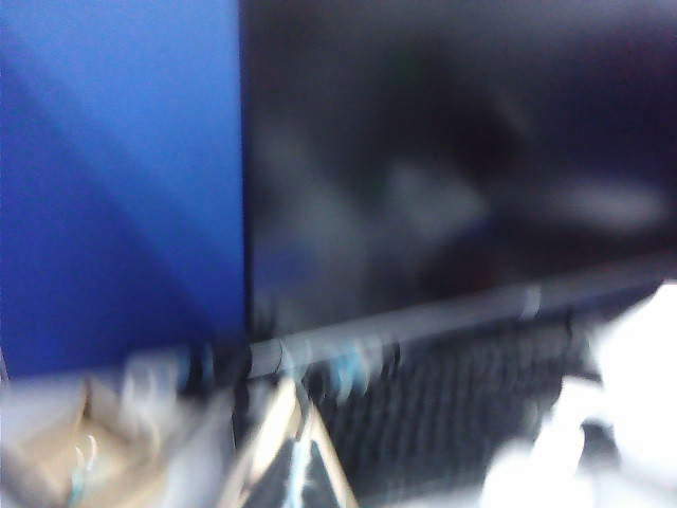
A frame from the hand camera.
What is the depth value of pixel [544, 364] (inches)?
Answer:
Approximately 22.4 inches
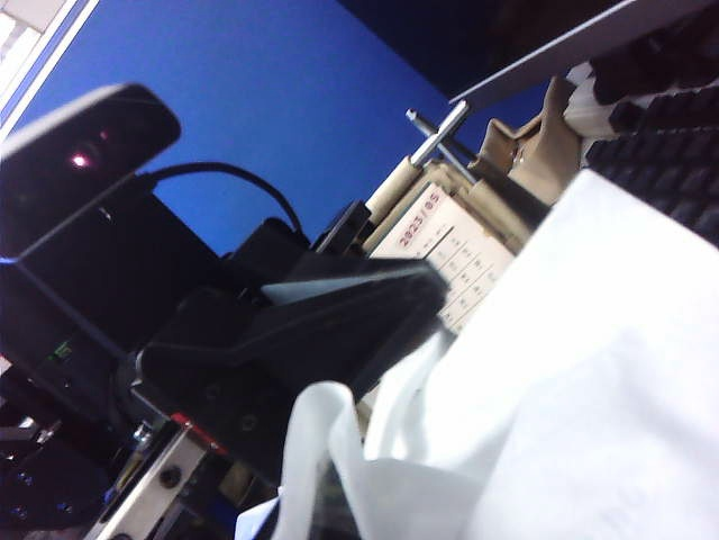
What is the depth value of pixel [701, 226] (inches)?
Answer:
Approximately 9.5 inches
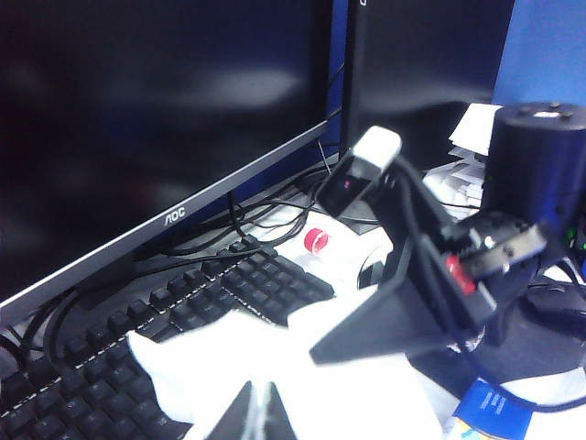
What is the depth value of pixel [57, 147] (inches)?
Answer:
Approximately 10.1 inches
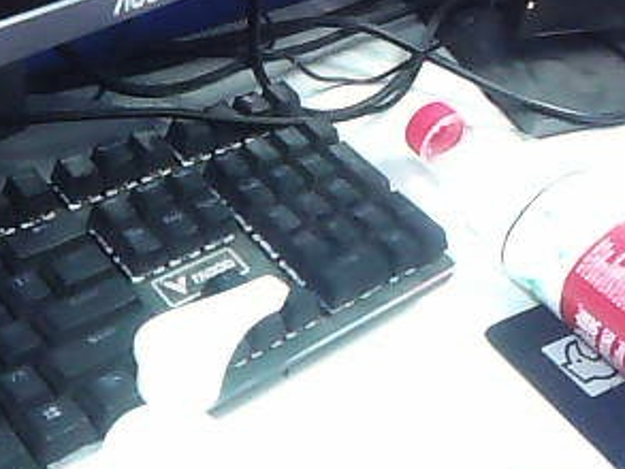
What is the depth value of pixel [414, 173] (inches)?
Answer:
Approximately 22.0 inches
